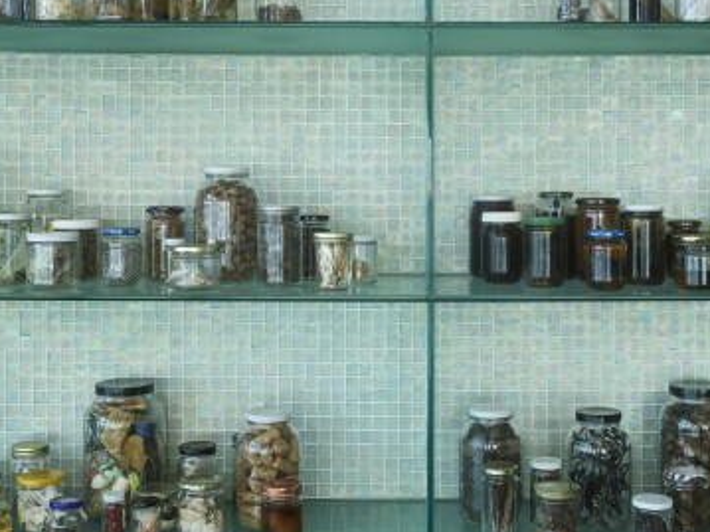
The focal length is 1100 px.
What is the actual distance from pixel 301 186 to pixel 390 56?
29 centimetres

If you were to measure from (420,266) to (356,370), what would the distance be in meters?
0.23

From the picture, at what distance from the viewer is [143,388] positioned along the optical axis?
1.97 metres

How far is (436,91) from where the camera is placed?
6.57ft

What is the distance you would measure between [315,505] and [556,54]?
0.93 metres

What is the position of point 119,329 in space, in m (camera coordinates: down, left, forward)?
(0.12, 0.43, 2.07)

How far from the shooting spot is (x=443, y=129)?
201cm

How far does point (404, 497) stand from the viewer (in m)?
2.07

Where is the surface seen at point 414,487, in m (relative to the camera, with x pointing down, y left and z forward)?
(0.41, -0.11, 2.07)

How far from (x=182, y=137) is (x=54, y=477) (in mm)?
635

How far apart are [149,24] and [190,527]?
811mm

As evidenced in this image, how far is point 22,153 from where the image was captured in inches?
80.7

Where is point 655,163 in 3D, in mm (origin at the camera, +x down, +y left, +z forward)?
(-190, -554, 2001)

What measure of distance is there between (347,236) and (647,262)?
19.8 inches

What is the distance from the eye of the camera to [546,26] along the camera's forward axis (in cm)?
168

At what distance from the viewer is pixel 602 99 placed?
200 cm

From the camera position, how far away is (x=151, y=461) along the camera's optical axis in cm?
198

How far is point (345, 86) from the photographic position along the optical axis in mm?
2022
